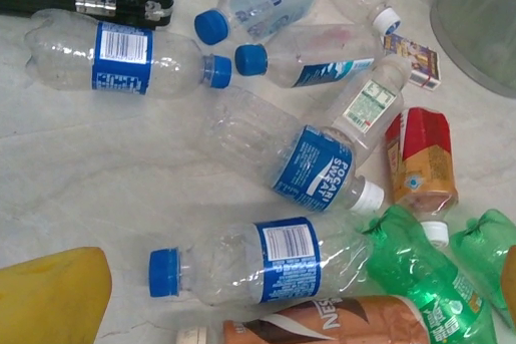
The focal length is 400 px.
To push the blue label near (289, 241) toward the green bottle near (406, 264), which side of the blue label near (289, 241) does my hand go on, left or right, from the camera's view? -> left
Which border of the frame, right or left, lies furthest from the small printed box near (424, 60)? -> left
